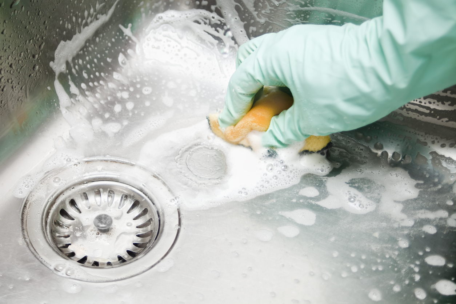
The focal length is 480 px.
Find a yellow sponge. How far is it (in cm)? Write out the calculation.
Position in the image: (263, 120)
Edge pixels: (207, 118), (328, 136)
Size in the image = sqrt((328 - 207)^2 + (136 - 118)^2) = 122 px
True size ≈ 9.3 cm
Depth = focal length * true size / size in the image = 480 * 9.3 / 122 = 36.6 cm
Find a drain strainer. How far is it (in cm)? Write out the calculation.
Position in the image: (100, 219)
Edge pixels: (22, 222), (179, 218)
Size in the image = sqrt((179 - 22)^2 + (222 - 218)^2) = 157 px
True size ≈ 11.2 cm
Depth = focal length * true size / size in the image = 480 * 11.2 / 157 = 34.2 cm
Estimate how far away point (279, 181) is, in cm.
37.1
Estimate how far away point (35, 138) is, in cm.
37.0
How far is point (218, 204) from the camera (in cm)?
35.6
